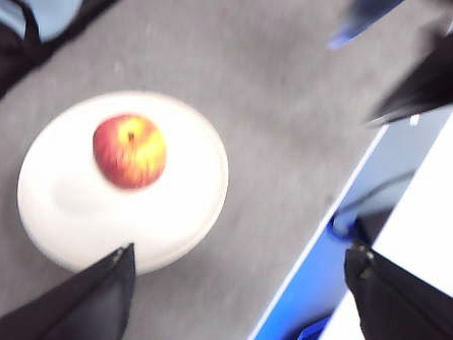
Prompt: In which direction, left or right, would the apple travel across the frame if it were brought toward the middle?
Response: right

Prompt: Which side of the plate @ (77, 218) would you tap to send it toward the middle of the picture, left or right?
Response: left

